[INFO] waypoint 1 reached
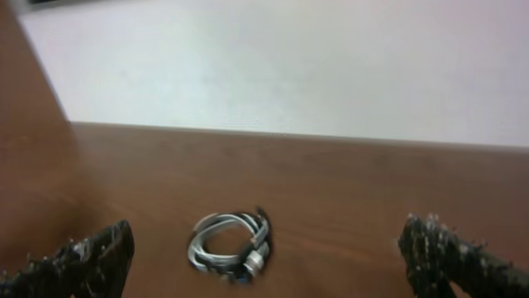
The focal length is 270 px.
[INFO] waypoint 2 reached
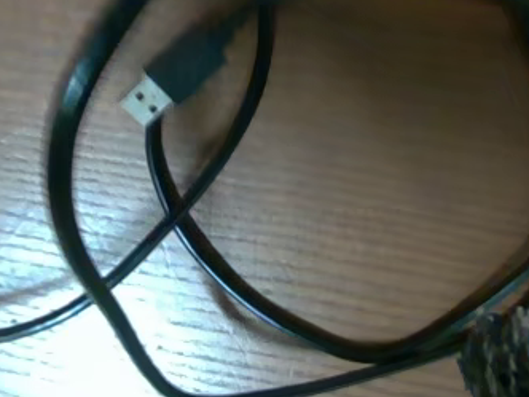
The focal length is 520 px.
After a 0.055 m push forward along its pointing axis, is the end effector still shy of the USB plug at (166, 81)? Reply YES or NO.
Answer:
YES.
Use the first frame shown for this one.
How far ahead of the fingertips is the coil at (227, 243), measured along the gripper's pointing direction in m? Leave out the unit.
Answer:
0.221
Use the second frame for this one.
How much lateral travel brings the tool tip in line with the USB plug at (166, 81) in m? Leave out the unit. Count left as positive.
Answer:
0.008
